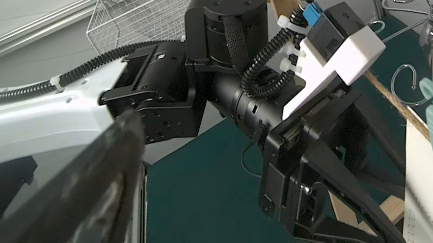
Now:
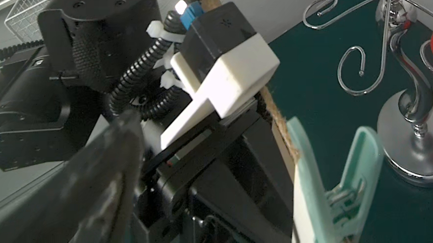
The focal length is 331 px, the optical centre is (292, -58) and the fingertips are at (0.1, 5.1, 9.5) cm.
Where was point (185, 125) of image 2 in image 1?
[312, 93]
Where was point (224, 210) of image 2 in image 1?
[330, 176]
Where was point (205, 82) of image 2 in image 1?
[333, 58]
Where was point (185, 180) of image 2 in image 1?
[313, 146]
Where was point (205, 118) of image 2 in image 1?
[326, 88]
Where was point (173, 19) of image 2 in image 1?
[297, 14]
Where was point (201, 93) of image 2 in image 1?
[328, 67]
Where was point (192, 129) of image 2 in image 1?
[316, 97]
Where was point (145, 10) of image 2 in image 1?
[262, 12]
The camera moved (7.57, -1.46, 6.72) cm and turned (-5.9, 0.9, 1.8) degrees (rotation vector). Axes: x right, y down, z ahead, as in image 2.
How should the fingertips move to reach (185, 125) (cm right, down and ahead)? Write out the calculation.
In image 1: (312, 93)
Lens distortion: small
With the camera's turn undone = (312, 93) rotated by (5.9, -0.9, -1.8) degrees = (310, 53)
Disparity in x = 310 - 185 = 125 px
Pixels from centre = 310 - 292 = 18 px
Depth = (focal length · move right - pixels from centre · move ahead) / disparity = (331 · 7.57 - 18 · 6.72) / 125 = (2505.67 - 120.96) / 125 = 2384.71 / 125 = 19.1 cm
Right of the camera ≈ -6.2 cm
Down from the camera ≈ 9.9 cm
Offset = (right, down, depth) - fingertips = (-6.2, 9.9, 19.1) - (0.1, 5.1, 9.5) = (-6.3, 4.8, 9.6) cm
Would the fingertips close on that exact spot? no
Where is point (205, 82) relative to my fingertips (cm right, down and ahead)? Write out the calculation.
In image 1: (333, 58)
Lens distortion: small
With the camera's turn undone = (333, 58) rotated by (5.9, -0.9, -1.8) degrees = (330, 20)
Disparity in x = 330 - 205 = 125 px
Pixels from centre = 330 - 292 = 38 px
Depth = (focal length · move right - pixels from centre · move ahead) / disparity = (331 · 7.57 - 38 · 6.72) / 125 = (2505.67 - 255.36) / 125 = 2250.31 / 125 = 18.0 cm
Right of the camera ≈ -4.7 cm
Down from the camera ≈ 7.2 cm
Offset = (right, down, depth) - fingertips = (-4.7, 7.2, 18.0) - (0.1, 5.1, 9.5) = (-4.8, 2.1, 8.5) cm
Would the fingertips close on that exact spot? no
